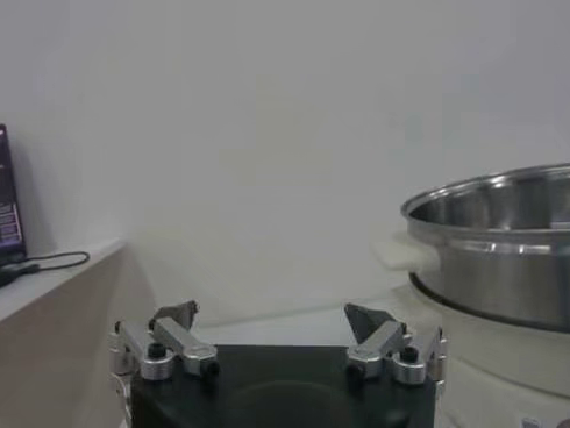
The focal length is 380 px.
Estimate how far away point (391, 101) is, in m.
0.657
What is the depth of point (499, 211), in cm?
45.7
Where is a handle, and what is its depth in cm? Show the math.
Position in the image: (407, 255)
Endpoints: (373, 251), (435, 251)
Span in pixels = 435 − 373 = 62 px
True span ≈ 6.0 cm
Distance from the camera = focal length × true span / span in pixels = 380 × 6.0 / 62 = 36.8 cm
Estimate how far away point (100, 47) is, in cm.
71.8
